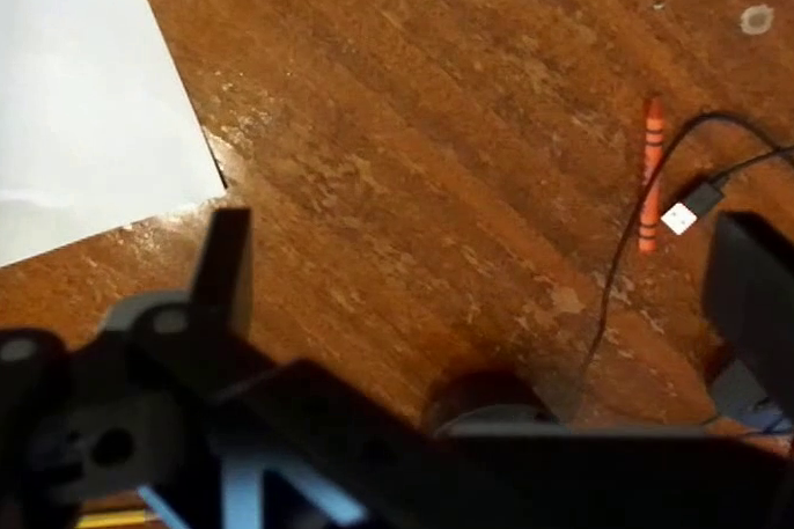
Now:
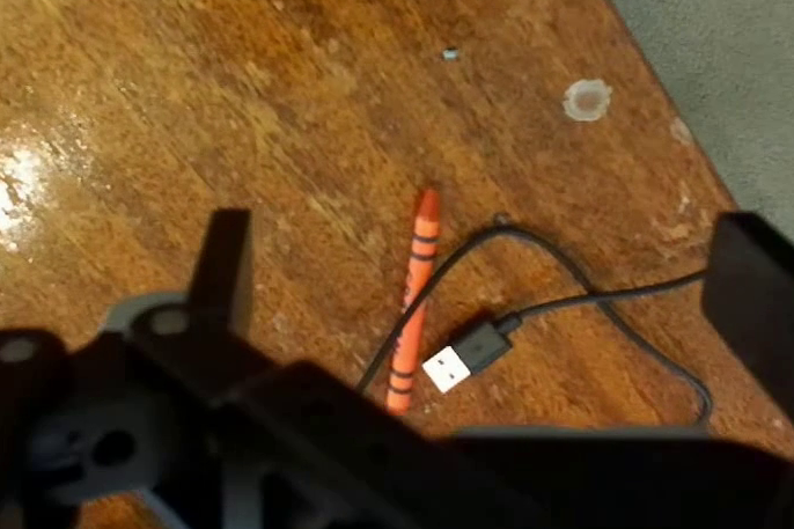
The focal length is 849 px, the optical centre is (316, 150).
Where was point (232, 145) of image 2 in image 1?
[517, 91]
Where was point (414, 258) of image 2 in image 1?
[649, 146]
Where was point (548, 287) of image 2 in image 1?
[744, 151]
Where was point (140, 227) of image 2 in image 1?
[462, 155]
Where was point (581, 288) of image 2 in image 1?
[768, 148]
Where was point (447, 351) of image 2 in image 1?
[677, 206]
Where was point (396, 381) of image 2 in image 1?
[644, 231]
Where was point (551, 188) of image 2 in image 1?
[738, 83]
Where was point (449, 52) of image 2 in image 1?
[657, 5]
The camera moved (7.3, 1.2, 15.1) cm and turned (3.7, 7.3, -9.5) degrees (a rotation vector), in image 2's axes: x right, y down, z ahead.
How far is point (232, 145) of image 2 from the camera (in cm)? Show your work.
Match in image 1: (517, 91)
Lens distortion: small
Without the rotation = (517, 91) rotated by (-3.7, -7.3, 9.5) degrees = (408, 171)
Shift in x = 408 - 232 = 176 px
Pixels from centre = 408 - 316 = 92 px
Depth = (focal length · move right - pixels from centre · move ahead) / shift = (849 · 7.3 - 92 · 15.1) / 176 = (6197.7 - 1389.2) / 176 = 4808.5 / 176 = 27.3 cm
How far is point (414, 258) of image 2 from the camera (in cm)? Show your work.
Match in image 1: (649, 146)
Lens distortion: small
Without the rotation = (649, 146) rotated by (-3.7, -7.3, 9.5) degrees = (523, 244)
Shift in x = 523 - 414 = 109 px
Pixels from centre = 523 - 316 = 207 px
Depth = (focal length · move right - pixels from centre · move ahead) / shift = (849 · 7.3 - 207 · 15.1) / 109 = (6197.7 - 3125.7) / 109 = 3072 / 109 = 28.2 cm
